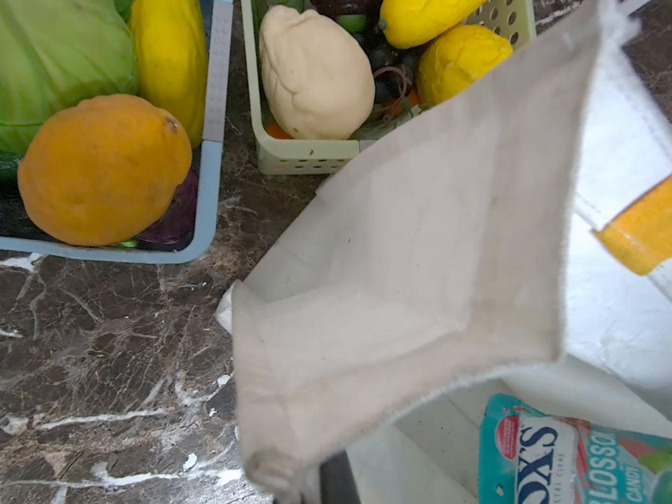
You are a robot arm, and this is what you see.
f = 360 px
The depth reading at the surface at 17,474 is 23cm.
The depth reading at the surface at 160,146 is 17cm.
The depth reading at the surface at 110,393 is 25cm.
